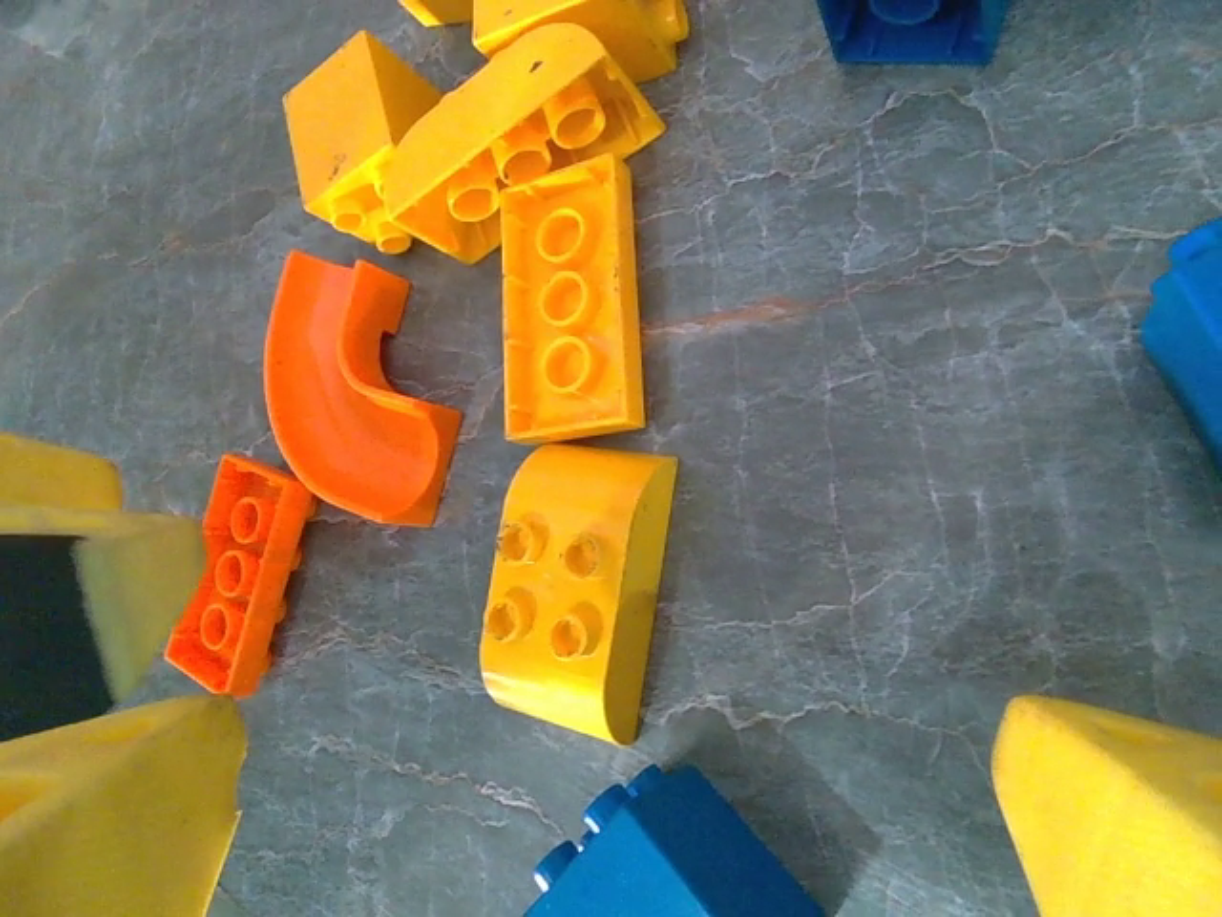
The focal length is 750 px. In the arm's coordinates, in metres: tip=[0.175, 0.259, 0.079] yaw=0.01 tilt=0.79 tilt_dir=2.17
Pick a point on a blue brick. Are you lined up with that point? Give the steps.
Blue brick: pixel (669, 860)
Going straight down, the gripper lands at: (781, 678)
Error right in the picture ≈ -0.011 m
Error up in the picture ≈ -0.027 m
Picture right, in the arm's axes = (cos(yaw), sin(yaw)) = (cos(0.01), sin(0.01)) = (1.000, 0.010)
Picture up, in the arm's axes = (-sin(yaw), cos(yaw)) = (-0.010, 1.000)
Move = error right · picture right + error up · picture up = -0.011 · (1.000, 0.010) + (-0.027) · (-0.010, 1.000) = (-0.011, -0.027) m
Goal = tip + move = (0.175, 0.259) + (-0.011, -0.027) = (0.164, 0.232) m
Distance to move = √((-0.011)² + (-0.027)²) = 0.029 m
Lined up (within 0.02 m)? 0.029 ≥ 0.02, so no
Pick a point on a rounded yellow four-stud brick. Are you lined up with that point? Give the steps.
Rounded yellow four-stud brick: pixel (573, 593)
Going straight down, the gripper lands at: (781, 678)
Error right in the picture ≈ -0.036 m
Error up in the picture ≈ 0.017 m
Picture right, in the arm's axes = (cos(yaw), sin(yaw)) = (cos(0.01), sin(0.01)) = (1.000, 0.010)
Picture up, in the arm's axes = (-sin(yaw), cos(yaw)) = (-0.010, 1.000)
Move = error right · picture right + error up · picture up = -0.036 · (1.000, 0.010) + 0.017 · (-0.010, 1.000) = (-0.036, 0.017) m
Goal = tip + move = (0.175, 0.259) + (-0.036, 0.017) = (0.139, 0.276) m
Distance to move = √((-0.036)² + 0.017²) = 0.040 m
Lined up (within 0.02 m)? 0.040 ≥ 0.02, so no
